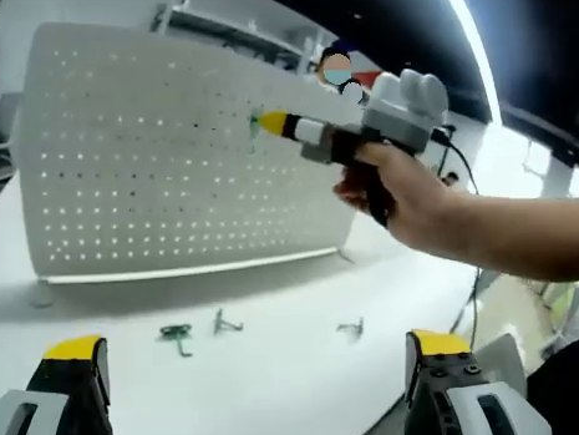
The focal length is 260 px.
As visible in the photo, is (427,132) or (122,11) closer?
(427,132)

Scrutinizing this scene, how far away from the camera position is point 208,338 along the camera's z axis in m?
0.33

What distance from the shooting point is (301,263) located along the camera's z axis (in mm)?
600

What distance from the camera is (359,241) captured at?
83.1 centimetres

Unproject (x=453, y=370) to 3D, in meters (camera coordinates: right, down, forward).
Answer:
(0.061, 0.054, 0.070)

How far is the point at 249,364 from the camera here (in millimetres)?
309

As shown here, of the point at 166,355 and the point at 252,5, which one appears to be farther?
the point at 252,5

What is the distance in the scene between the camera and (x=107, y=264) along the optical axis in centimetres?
33.2

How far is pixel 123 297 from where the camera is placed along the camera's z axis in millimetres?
328

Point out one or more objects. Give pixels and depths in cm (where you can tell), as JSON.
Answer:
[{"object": "white pegboard mounting plate", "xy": [164, 158], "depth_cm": 32.4}, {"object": "green hook", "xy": [254, 126]}, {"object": "white table", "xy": [263, 395], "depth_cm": 26.9}]

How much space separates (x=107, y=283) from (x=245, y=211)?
0.875ft

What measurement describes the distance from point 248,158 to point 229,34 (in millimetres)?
2445

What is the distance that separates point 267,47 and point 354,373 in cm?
297.8

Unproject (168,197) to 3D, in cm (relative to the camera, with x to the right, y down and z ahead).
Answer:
(-17.3, -2.9, 35.4)

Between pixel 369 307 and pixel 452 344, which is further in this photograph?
pixel 369 307

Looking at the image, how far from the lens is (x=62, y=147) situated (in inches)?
8.87

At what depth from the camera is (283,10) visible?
103.65 inches

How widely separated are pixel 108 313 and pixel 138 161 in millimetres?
218
